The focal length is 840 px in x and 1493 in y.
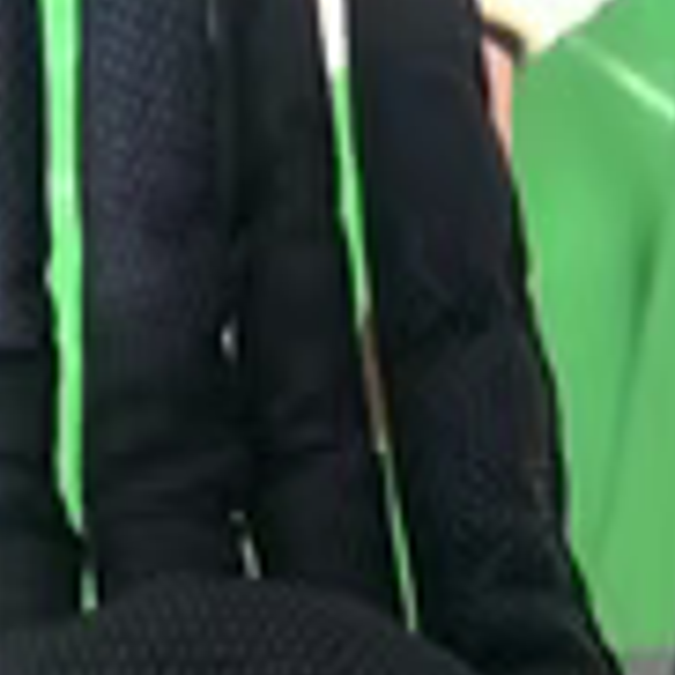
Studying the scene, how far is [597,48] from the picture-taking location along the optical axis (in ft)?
4.46

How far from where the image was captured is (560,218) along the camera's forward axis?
1.42 m

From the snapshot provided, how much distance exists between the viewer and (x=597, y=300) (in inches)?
57.56

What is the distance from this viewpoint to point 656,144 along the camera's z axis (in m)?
1.41

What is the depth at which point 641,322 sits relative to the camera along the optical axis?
4.880 feet

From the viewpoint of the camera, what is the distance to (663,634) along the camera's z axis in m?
1.64

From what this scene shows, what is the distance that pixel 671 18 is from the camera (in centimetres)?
136.3
